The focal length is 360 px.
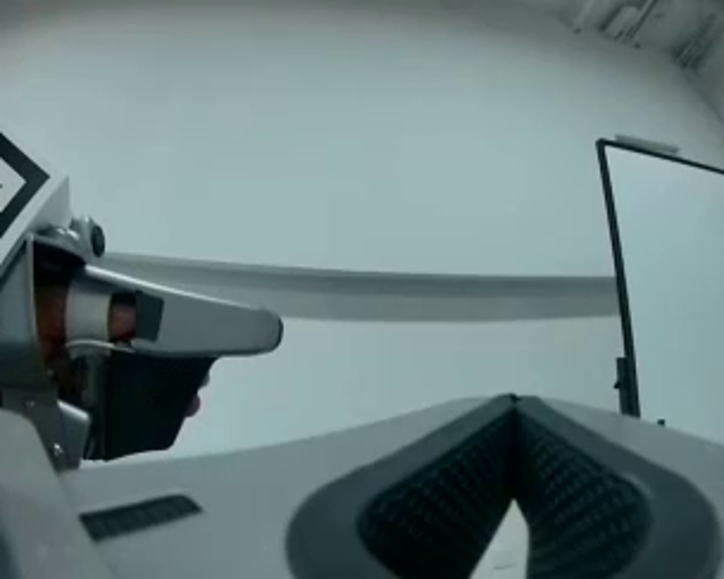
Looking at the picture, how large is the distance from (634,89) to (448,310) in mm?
1655

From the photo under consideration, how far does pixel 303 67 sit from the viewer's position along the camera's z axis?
4.788 ft

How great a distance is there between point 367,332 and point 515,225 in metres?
0.70

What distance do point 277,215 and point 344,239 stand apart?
0.840 feet

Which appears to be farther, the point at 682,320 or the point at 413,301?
the point at 413,301

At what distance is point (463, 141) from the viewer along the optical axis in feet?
4.49

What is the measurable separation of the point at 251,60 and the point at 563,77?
1.52 metres

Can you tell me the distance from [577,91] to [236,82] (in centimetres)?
162.6

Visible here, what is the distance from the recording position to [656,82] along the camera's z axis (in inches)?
55.26

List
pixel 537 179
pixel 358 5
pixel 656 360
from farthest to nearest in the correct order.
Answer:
pixel 358 5, pixel 537 179, pixel 656 360

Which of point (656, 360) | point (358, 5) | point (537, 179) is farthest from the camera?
point (358, 5)

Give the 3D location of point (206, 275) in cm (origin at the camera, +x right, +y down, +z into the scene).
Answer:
(-59.7, -4.1, 146.8)

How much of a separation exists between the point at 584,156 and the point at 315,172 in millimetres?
1186

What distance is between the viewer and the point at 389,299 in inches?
56.54

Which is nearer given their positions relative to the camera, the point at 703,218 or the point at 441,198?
the point at 703,218

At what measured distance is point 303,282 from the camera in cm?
145.7

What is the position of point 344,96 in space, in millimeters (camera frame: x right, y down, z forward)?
(-120, -783, 1427)

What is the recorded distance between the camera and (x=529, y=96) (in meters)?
1.40

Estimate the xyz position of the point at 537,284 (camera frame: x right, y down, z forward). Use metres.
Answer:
(0.732, -0.001, 1.426)

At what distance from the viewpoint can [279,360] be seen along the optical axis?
4.622ft

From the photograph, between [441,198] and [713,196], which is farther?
[441,198]

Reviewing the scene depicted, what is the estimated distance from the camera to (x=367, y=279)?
1.45 metres

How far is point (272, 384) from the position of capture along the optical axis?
1396 mm
